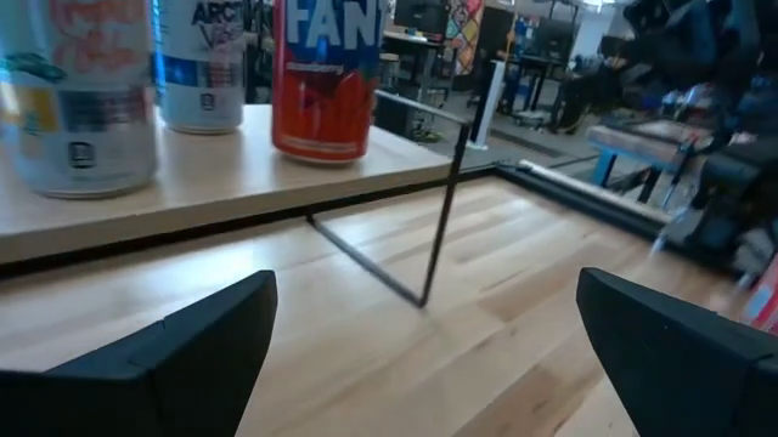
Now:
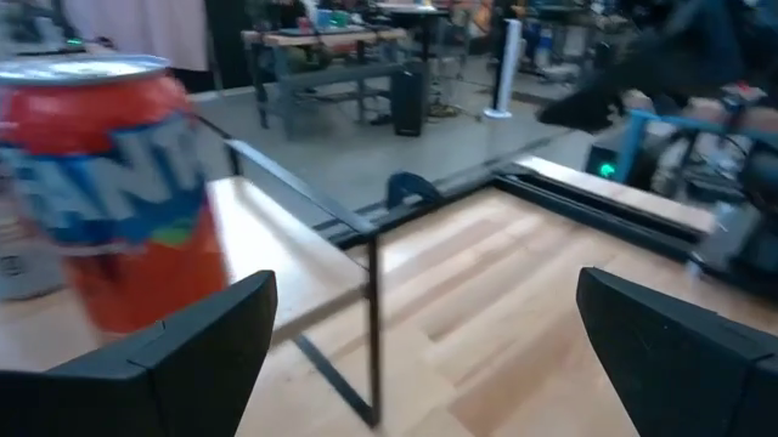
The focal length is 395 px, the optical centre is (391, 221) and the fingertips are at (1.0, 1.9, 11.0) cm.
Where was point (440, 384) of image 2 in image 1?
[467, 289]
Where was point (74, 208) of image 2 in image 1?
[327, 32]
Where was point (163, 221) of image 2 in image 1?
[365, 59]
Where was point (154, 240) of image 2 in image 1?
[357, 72]
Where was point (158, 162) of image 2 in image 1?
[375, 19]
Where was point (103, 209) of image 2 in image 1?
[342, 38]
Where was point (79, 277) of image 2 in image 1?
[302, 90]
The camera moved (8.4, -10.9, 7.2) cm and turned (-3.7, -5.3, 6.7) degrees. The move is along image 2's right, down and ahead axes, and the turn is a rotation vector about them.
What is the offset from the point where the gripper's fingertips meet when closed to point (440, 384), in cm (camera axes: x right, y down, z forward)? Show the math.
Same point in image 1: (467, 289)
Lens distortion: small
With the camera's turn undone = (467, 289) rotated by (3.7, 5.3, -6.7) degrees = (511, 253)
Parallax in y = 253 − 384 = -131 px
Pixels from centre = 253 − 221 = 32 px
Depth = (focal length × move down − pixels from centre × move ahead) / parallax = (395 × (-10.9) − 32 × 7.2) / (-131) = (-4305.5 − 230.4) / (-131) = -4535.9 / (-131) = 34.6 cm
Right of the camera = (x − centre x) × depth / focal length = (440 − 391) × 34.6 / 395 = 4.3 cm
Down from the camera = (y − centre y) × depth / focal length = (384 − 221) × 34.6 / 395 = 14.3 cm
From the fingertips = (right, down, depth) − fingertips = (4.3, 14.3, 34.6) − (1.0, 1.9, 11.0) = (3.3, 12.4, 23.6) cm
Is that point where the fingertips would close? no
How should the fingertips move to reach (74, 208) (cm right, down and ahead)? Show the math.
Same point in image 1: (327, 32)
Lens distortion: small
With the camera's turn undone = (327, 32) rotated by (3.7, 5.3, -6.7) degrees = (339, 9)
Parallax in x = 339 − 74 = 265 px
Pixels from centre = 339 − 391 = -52 px
Depth = (focal length × move right − pixels from centre × move ahead) / parallax = (395 × 8.4 − (-52) × 7.2) / 265 = (3318 − (-374.4)) / 265 = 3692.4 / 265 = 13.9 cm
Right of the camera ≈ -11.3 cm
Down from the camera ≈ -0.5 cm
From the fingertips = (right, down, depth) − fingertips = (-11.3, -0.5, 13.9) − (1.0, 1.9, 11.0) = (-12.3, -2.4, 2.9) cm
Is that point where the fingertips would close? no
